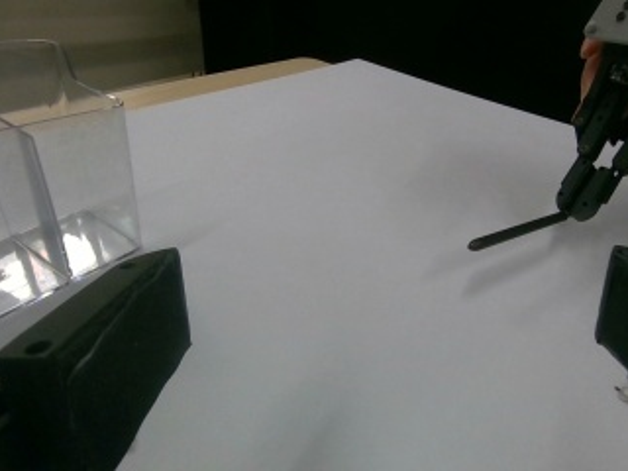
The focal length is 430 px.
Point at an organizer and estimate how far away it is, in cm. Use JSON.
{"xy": [36, 214], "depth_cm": 18.5}
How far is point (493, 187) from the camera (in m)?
0.395
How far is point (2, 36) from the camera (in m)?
1.219
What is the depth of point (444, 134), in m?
0.480
